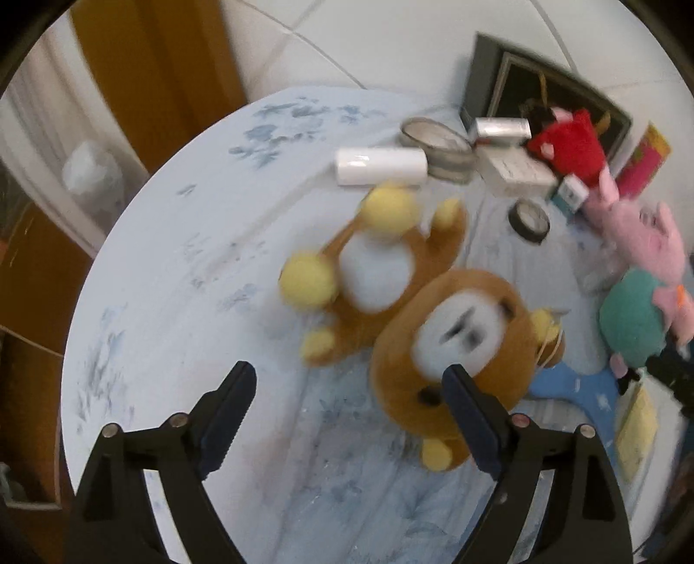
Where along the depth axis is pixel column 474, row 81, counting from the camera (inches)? 11 in.
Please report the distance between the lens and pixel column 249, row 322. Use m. 0.23 m.
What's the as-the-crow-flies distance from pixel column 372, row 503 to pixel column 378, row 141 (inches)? 17 in.
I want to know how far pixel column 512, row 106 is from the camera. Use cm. 25 cm.
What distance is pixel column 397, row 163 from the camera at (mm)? 261 mm.
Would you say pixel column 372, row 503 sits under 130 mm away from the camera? No.
